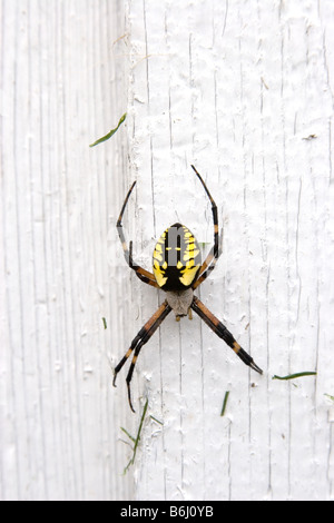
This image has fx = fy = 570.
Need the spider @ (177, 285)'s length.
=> Roughly 66 mm at its longest.
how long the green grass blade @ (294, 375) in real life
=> Somewhere around 12 mm.
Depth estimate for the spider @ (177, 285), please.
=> About 153 mm.
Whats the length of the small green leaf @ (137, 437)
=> close to 21 mm
